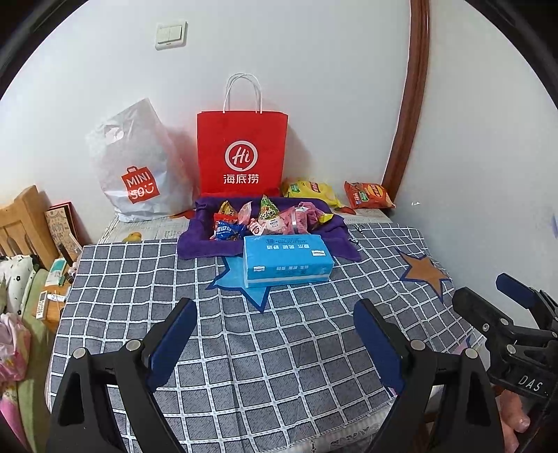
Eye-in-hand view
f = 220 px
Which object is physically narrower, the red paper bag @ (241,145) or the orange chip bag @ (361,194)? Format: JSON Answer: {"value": "orange chip bag"}
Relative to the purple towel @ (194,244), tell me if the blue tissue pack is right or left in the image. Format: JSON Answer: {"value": "right"}
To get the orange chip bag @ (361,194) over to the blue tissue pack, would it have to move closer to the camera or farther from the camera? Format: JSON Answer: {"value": "closer"}
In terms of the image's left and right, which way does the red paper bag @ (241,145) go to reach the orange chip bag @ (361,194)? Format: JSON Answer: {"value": "right"}
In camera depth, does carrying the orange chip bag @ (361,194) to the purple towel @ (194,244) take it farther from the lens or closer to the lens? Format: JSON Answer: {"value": "closer"}
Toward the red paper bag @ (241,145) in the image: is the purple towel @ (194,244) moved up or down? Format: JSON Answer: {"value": "up"}
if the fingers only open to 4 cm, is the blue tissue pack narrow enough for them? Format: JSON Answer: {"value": false}
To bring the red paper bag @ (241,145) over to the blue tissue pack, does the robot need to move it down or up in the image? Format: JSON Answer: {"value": "down"}
